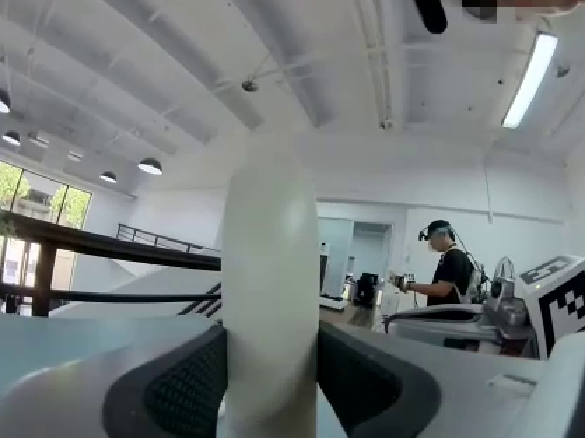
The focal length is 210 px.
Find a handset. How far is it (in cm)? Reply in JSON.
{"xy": [268, 328], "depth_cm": 8.4}
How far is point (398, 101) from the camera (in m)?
2.394
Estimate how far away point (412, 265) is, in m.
3.216
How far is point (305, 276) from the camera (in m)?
0.092
